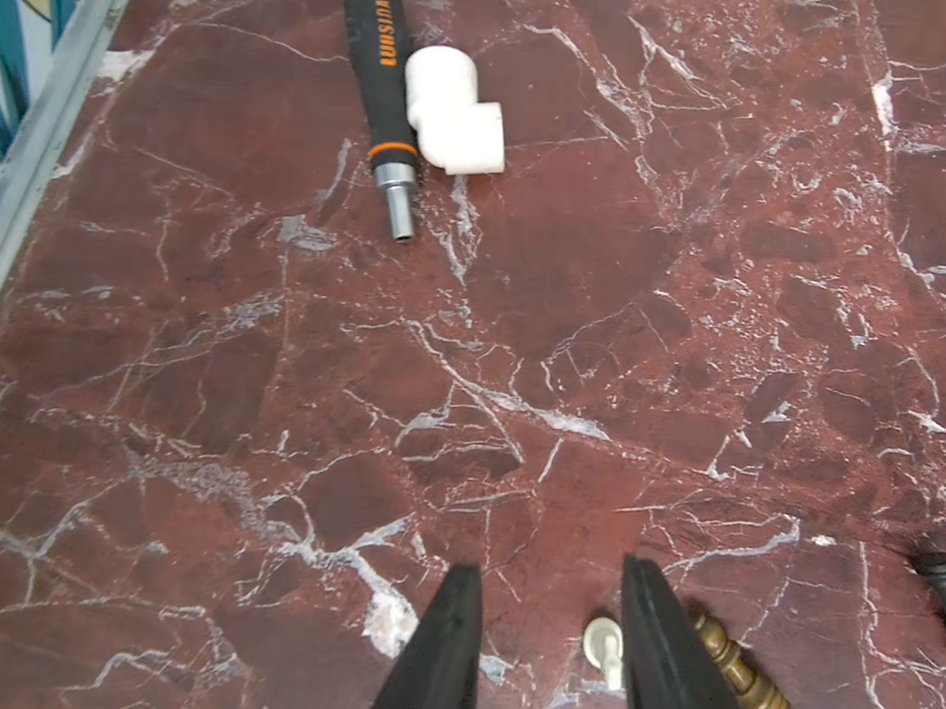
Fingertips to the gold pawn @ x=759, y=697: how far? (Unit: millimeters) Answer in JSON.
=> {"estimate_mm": 184}
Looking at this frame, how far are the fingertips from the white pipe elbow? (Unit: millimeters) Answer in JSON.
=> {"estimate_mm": 216}
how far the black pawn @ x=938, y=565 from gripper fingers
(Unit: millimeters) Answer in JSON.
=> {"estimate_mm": 232}
